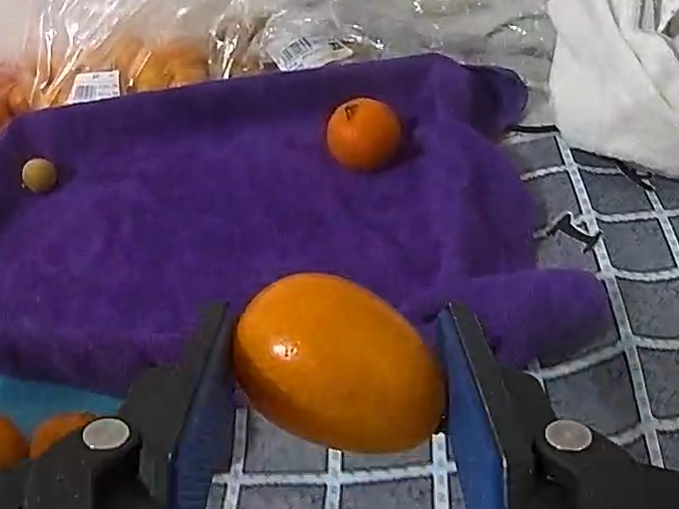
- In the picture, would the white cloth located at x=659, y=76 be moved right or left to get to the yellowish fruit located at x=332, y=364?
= left
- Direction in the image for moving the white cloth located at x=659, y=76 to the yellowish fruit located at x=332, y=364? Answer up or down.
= down
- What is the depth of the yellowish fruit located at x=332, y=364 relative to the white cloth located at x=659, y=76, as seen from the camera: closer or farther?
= closer
